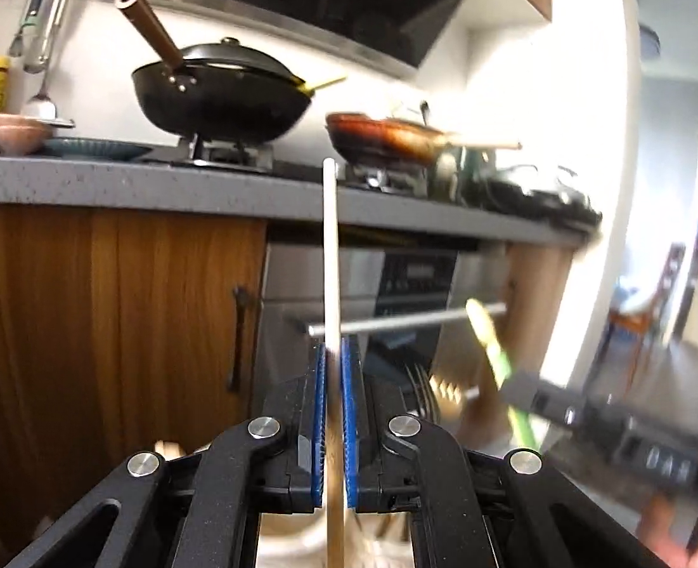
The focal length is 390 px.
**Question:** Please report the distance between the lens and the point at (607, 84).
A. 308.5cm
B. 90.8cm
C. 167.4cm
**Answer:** B. 90.8cm

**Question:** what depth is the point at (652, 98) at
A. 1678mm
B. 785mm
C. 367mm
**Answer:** A. 1678mm

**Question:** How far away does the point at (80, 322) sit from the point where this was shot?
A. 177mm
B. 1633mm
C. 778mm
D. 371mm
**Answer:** D. 371mm

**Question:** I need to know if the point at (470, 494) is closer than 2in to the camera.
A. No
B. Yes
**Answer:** A. No

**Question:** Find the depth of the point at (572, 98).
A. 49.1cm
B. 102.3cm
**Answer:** B. 102.3cm

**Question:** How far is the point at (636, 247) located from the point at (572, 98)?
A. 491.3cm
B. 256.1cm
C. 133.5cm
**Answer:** C. 133.5cm

